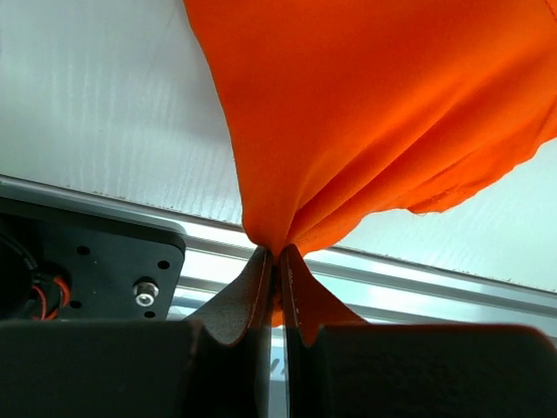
**Question:** How far off is pixel <375, 239> from whoever took this picture, in inches?
**Answer:** 9.3 in.

**Question:** Where along the depth axis is pixel <321, 298>, counting from the camera, in inches?
**Answer:** 3.7 in.

**Question:** Which one is more in the foreground, pixel <184, 124> or pixel <333, 260>?
**Answer:** Pixel <184, 124>.

